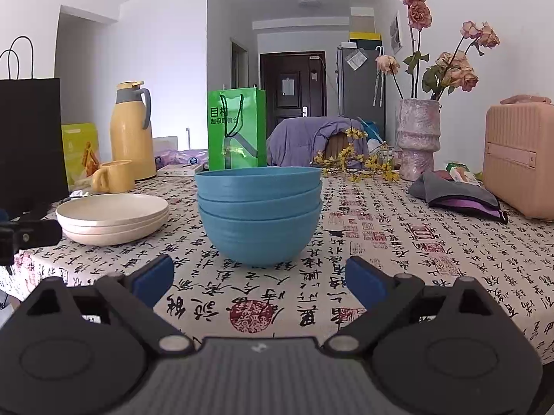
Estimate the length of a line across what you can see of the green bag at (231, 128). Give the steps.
Physical span: about 18.8 cm
Opposite edges: (208, 129), (265, 128)
Span in pixels = sqrt((265 - 208)^2 + (129 - 128)^2) = 57 px
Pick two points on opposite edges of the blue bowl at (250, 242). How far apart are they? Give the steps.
Physical span: about 11.6 cm
Opposite edges: (208, 237), (313, 234)
Span in pixels = sqrt((313 - 208)^2 + (237 - 234)^2) = 105 px
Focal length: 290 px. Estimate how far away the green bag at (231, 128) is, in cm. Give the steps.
Depth = focal length * physical span / span in pixels = 290 * 18.8 / 57 = 95.6 cm
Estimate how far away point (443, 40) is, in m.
1.168
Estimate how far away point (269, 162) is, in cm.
158.4
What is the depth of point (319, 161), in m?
0.856
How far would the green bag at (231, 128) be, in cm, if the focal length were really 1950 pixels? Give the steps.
Depth = focal length * physical span / span in pixels = 1950 * 18.8 / 57 = 643.2 cm
